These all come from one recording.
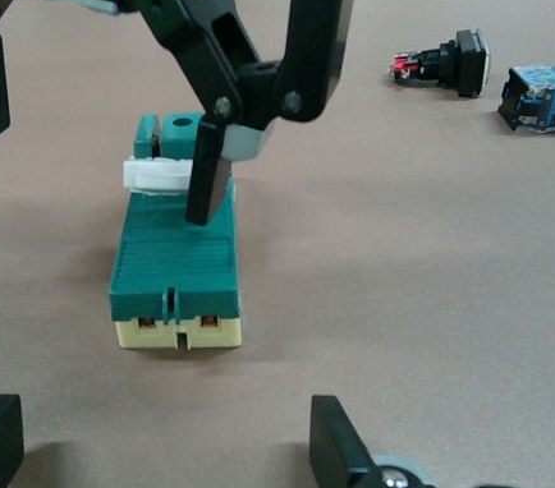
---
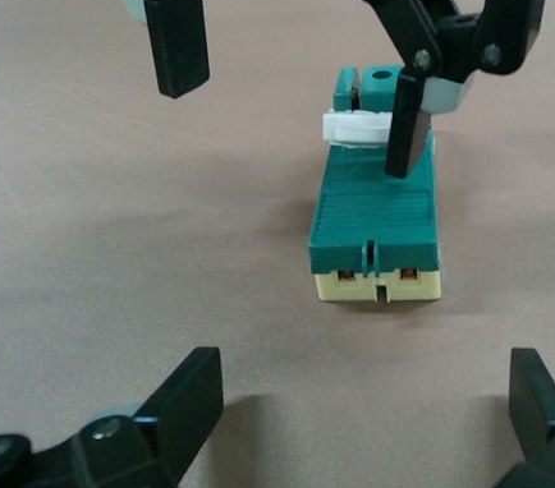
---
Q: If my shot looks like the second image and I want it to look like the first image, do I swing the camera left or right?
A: right
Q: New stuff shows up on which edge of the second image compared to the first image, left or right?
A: left
